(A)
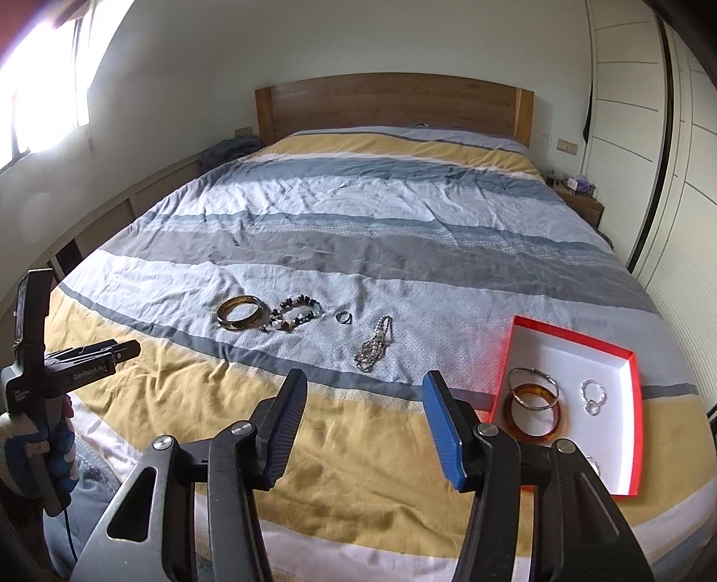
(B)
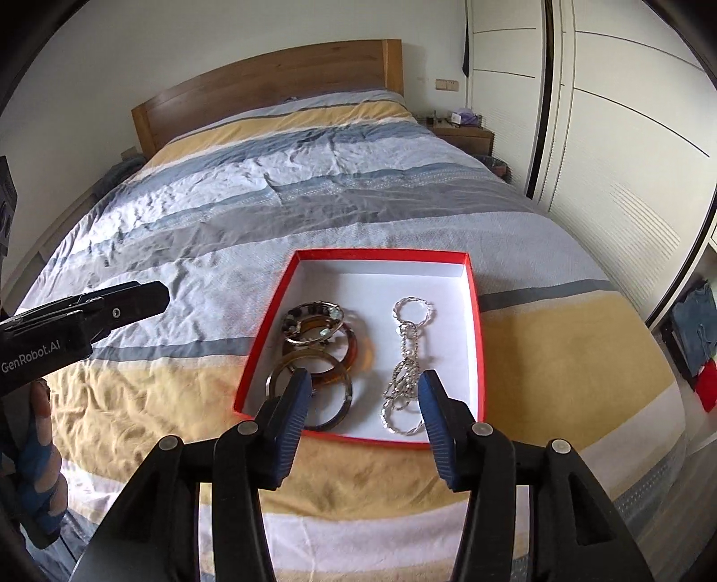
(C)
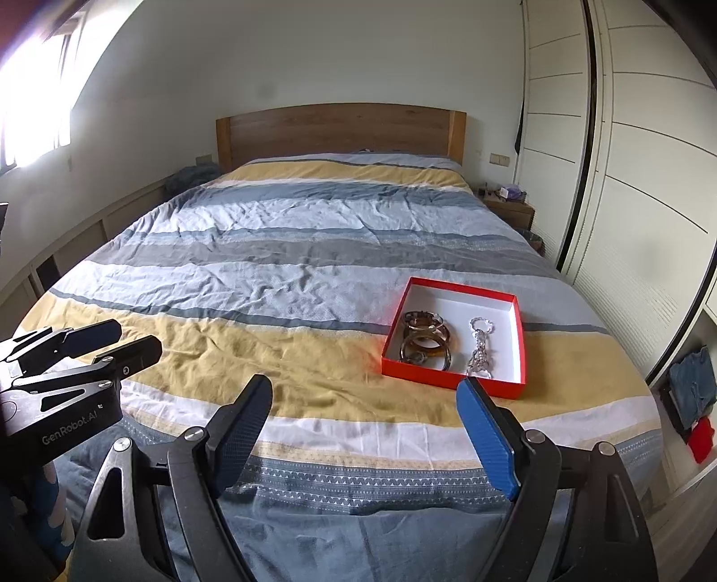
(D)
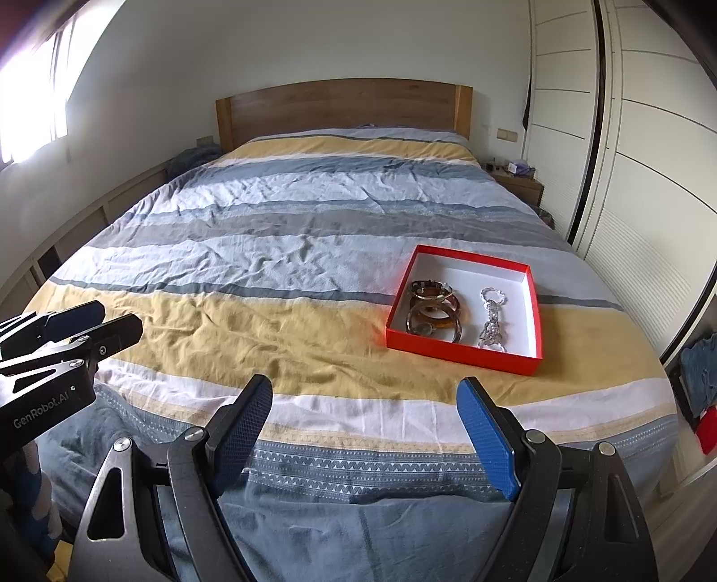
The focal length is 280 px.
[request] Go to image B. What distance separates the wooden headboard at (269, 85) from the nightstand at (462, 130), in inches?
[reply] 47.8 in.
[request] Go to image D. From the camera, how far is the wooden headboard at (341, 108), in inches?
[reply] 60.9 in.
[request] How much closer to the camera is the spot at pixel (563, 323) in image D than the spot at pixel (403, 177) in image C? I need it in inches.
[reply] 42.7 in.
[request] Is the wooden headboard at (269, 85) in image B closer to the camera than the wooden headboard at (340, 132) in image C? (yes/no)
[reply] Yes.
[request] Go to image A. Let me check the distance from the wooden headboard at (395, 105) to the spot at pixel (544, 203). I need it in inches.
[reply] 46.4 in.
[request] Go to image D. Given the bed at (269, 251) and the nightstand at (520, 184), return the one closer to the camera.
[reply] The bed.
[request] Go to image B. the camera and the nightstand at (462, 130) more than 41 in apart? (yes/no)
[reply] Yes.
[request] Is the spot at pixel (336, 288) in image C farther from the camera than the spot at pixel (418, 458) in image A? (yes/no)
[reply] Yes.
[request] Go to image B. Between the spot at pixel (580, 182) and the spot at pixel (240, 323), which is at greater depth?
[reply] The spot at pixel (580, 182).
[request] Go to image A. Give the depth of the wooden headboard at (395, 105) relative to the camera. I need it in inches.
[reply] 55.1 in.
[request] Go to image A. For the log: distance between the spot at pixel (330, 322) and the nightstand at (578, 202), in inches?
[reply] 67.2 in.
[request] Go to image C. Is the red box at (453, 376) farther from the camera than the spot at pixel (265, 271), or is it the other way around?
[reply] The spot at pixel (265, 271).
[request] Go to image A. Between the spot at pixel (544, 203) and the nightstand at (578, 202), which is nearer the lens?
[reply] The spot at pixel (544, 203).
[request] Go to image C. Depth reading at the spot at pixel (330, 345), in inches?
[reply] 16.4 in.
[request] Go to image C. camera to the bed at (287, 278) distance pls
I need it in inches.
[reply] 22.5 in.
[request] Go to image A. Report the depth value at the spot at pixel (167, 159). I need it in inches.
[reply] 51.9 in.
